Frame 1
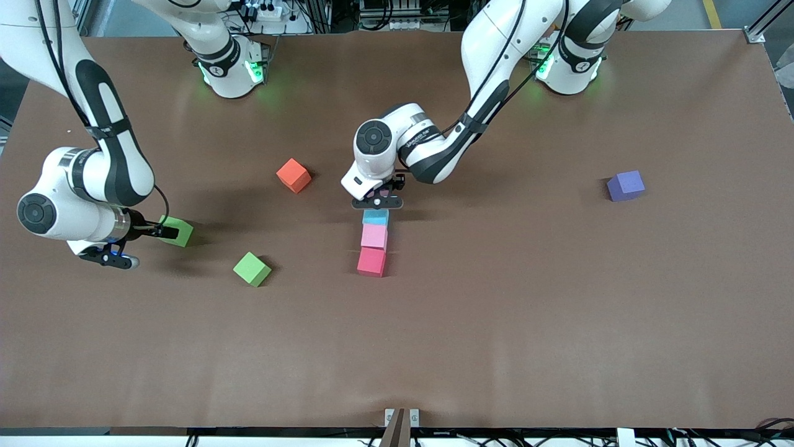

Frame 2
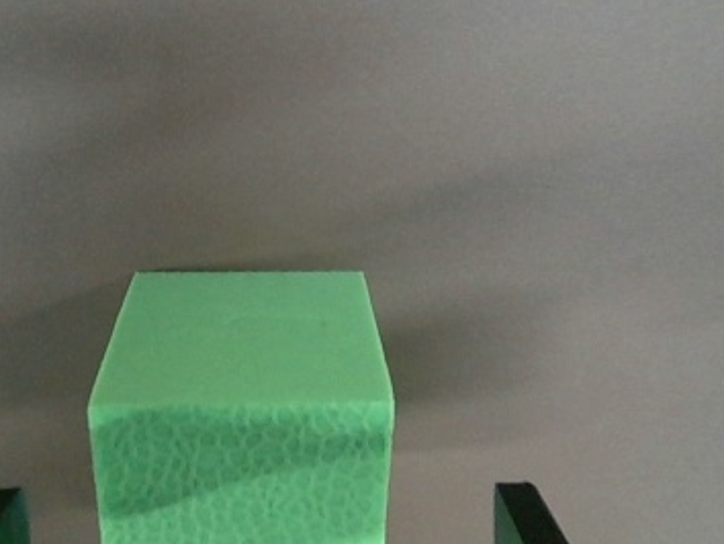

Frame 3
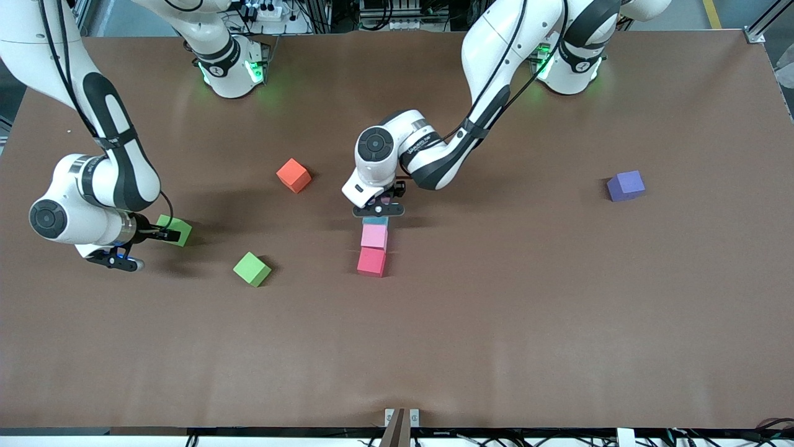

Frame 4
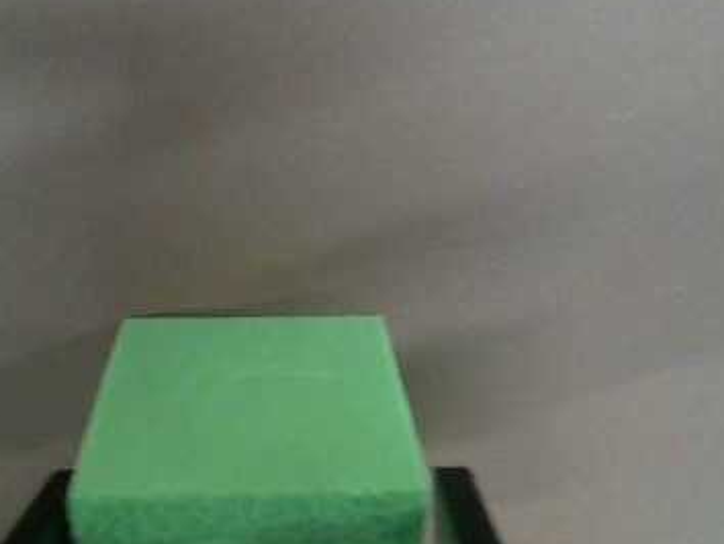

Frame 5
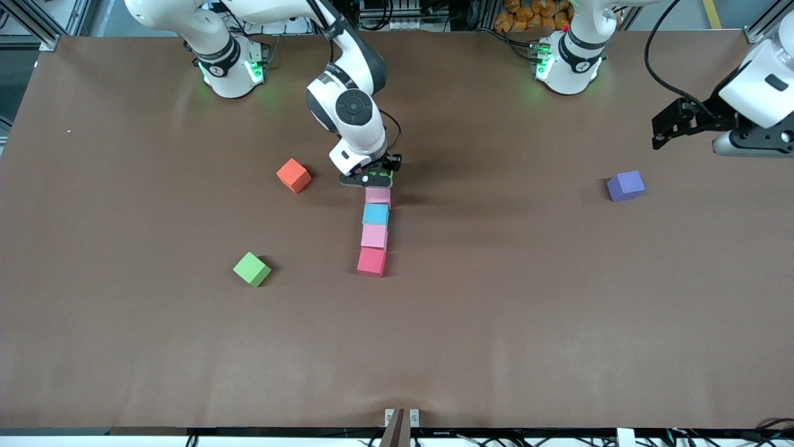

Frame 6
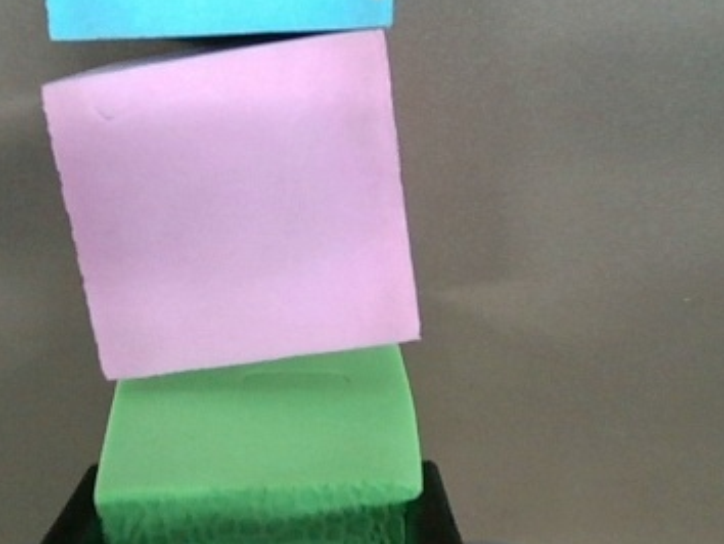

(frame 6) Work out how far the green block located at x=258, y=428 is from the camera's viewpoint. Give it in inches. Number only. 6.1
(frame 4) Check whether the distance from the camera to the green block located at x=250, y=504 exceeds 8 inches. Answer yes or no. No
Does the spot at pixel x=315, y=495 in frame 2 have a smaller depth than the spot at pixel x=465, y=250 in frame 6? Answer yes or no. Yes
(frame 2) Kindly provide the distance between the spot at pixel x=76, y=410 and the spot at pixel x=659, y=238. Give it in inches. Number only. 6.5
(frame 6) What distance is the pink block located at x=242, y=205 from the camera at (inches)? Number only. 5.4
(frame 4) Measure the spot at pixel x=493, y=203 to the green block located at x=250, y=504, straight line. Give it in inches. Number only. 3.4
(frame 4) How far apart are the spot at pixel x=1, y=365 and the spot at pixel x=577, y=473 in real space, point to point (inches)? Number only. 5.8
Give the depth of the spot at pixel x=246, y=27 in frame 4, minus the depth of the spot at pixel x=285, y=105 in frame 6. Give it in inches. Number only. 0.9
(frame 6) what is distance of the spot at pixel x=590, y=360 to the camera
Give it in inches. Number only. 8.6
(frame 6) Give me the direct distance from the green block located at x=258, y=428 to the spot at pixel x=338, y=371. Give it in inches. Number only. 0.9
